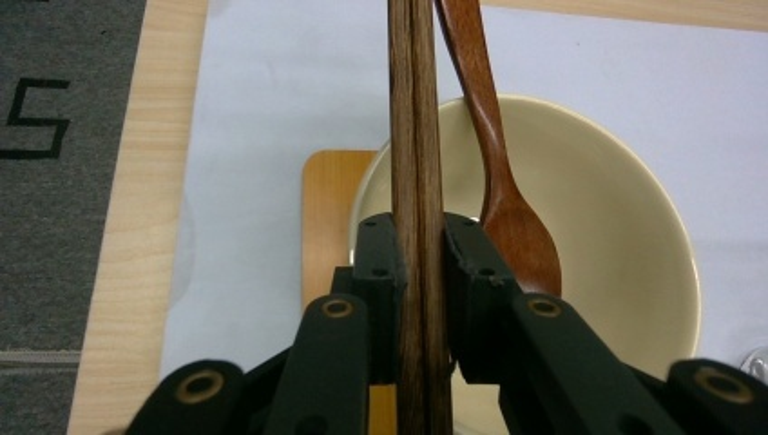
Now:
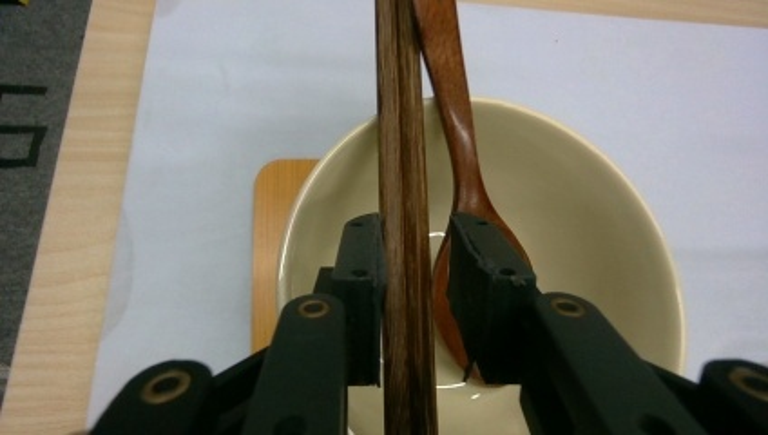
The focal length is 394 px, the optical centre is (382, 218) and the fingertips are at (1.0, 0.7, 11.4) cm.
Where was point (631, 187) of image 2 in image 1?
[654, 178]
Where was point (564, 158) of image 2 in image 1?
[591, 151]
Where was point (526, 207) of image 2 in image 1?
[555, 197]
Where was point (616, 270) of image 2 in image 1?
[640, 255]
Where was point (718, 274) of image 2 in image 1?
[729, 264]
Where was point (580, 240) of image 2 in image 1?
[606, 228]
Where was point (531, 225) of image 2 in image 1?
[561, 215]
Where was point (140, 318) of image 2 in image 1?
[203, 291]
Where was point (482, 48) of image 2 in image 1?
[510, 49]
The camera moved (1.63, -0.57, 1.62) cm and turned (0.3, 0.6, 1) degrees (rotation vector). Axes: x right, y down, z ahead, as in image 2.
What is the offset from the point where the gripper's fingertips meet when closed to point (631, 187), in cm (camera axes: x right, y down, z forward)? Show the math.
Same point in image 1: (654, 178)
Lens distortion: small, but there's too little parallax to triangulate reliably
Depth ≈ 12.8 cm
Right of the camera = (x - centre x) × depth / focal length = (631 - 382) × 12.8 / 394 = 8.1 cm
Down from the camera = (y - centre y) × depth / focal length = (187 - 218) × 12.8 / 394 = -1.0 cm
From the fingertips = (right, down, depth) - fingertips = (8.1, -1.0, 12.8) - (1.0, 0.7, 11.4) = (7.1, -1.7, 1.4) cm
If I closed now, would that point be between the fingertips? no
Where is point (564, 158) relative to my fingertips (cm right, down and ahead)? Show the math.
Same point in image 1: (591, 151)
Lens distortion: small, but there's too little parallax to triangulate reliably
Depth ≈ 13.7 cm
Right of the camera = (x - centre x) × depth / focal length = (564 - 382) × 13.7 / 394 = 6.3 cm
Down from the camera = (y - centre y) × depth / focal length = (158 - 218) × 13.7 / 394 = -2.1 cm
From the fingertips = (right, down, depth) - fingertips = (6.3, -2.1, 13.7) - (1.0, 0.7, 11.4) = (5.3, -2.8, 2.3) cm
If I closed now, would that point be between the fingertips? no
